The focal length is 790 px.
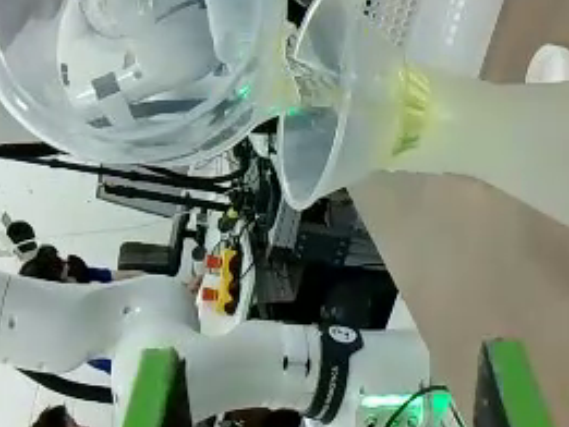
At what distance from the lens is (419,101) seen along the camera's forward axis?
334 mm

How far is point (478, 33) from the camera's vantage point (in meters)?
0.66

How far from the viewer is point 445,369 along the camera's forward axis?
65.6cm

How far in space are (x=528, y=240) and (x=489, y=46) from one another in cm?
19.8

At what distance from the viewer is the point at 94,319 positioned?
915mm

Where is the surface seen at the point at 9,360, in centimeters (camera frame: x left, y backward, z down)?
(31.9, -87.0, 17.3)

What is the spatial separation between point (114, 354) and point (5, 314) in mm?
143

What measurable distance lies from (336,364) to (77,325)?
0.32m

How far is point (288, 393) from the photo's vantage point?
0.94 metres

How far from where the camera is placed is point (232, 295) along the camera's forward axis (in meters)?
2.19

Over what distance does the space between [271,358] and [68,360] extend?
0.792ft

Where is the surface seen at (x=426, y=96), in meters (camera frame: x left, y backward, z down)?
(-0.062, -0.337, -0.051)

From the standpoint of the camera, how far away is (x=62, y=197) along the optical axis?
4.46 meters

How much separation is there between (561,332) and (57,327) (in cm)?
59.5

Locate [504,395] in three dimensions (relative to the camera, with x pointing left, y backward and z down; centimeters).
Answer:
(-3.6, -12.5, 3.0)

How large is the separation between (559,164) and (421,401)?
0.64 meters

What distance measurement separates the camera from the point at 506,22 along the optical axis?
642mm

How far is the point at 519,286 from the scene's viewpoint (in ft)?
1.84
